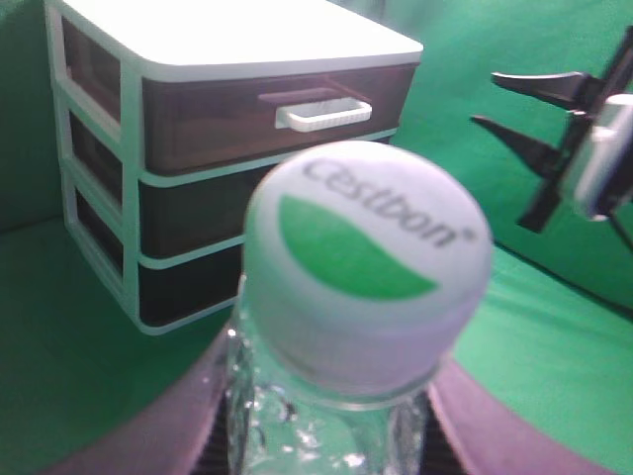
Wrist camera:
nearer of point (x=515, y=389) and point (x=245, y=44)	Point (x=245, y=44).
depth reading for point (x=529, y=393)	55cm.
camera-to-white bar handle @ (x=325, y=113) distance	49cm.
more distant of point (x=128, y=238) / point (x=382, y=313)	Point (x=128, y=238).
distance camera to point (x=12, y=383)	44cm.
point (x=44, y=441) depth from viewpoint	41cm.
measured distance the white bar handle @ (x=325, y=113) to point (x=529, y=393)	39cm.
point (x=44, y=441) to point (x=245, y=44) dist	38cm.
